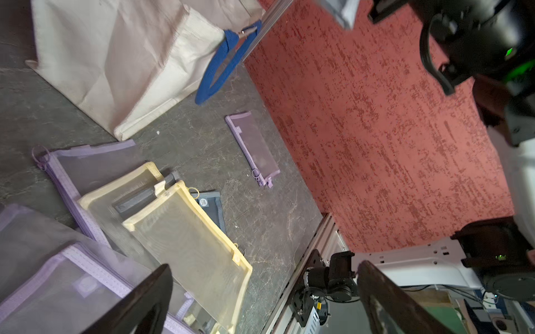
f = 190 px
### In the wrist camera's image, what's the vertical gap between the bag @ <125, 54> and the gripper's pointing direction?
9.9 cm up.

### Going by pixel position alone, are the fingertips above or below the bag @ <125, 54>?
Below.

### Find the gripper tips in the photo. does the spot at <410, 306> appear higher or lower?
Lower.

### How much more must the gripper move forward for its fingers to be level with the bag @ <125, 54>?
21.9 cm.

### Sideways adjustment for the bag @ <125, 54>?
18.4 cm to the left.

